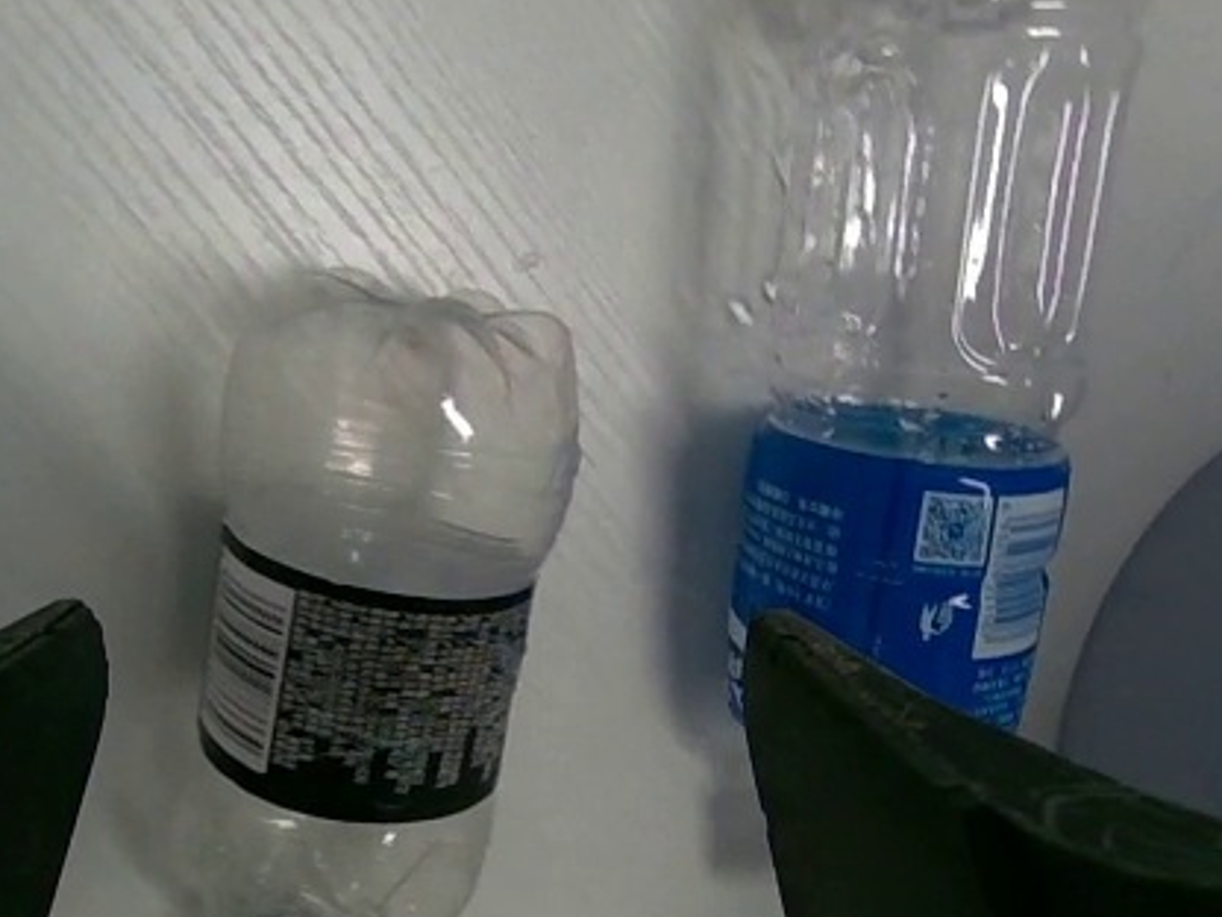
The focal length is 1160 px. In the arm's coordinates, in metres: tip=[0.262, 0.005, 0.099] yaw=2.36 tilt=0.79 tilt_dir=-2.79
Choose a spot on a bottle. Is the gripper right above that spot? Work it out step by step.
Bottle: at (400, 439)
Where the gripper would land: (334, 566)
Gap right in the picture ≈ 0.014 m
Gap up in the picture ≈ 0.018 m
Picture right, in the arm's axes = (cos(yaw), sin(yaw)) = (cos(2.36), sin(2.36)) = (-0.710, 0.704)
Picture up, in the arm's axes = (-sin(yaw), cos(yaw)) = (-0.704, -0.710)
Move = gap right · picture right + gap up · picture up = 0.014 · (-0.710, 0.704) + 0.018 · (-0.704, -0.710) = (-0.023, -0.003) m
New position = tip + move = (0.262, 0.005) + (-0.023, -0.003) = (0.239, 0.002) m
Distance to move = √((-0.023)² + (-0.003)²) = 0.023 m
Lined up (within 0.02 m)? 0.023 ≥ 0.02, so no
